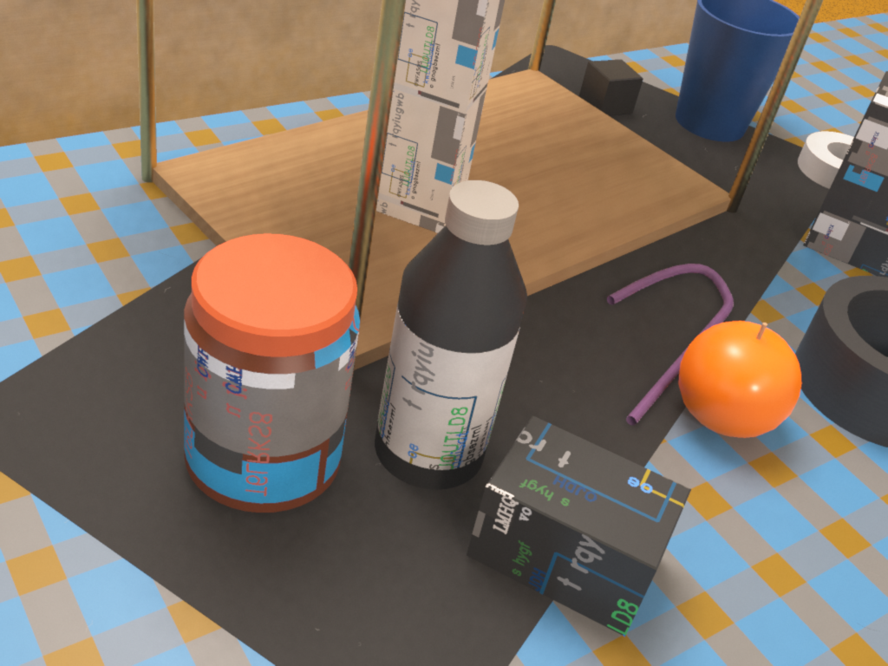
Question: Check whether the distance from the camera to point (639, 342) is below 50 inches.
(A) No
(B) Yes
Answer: (B)

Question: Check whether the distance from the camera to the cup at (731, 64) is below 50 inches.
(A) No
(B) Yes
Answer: (B)

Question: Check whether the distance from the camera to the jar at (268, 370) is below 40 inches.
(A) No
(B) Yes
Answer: (B)

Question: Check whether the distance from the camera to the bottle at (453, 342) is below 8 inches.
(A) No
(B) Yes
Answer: (A)

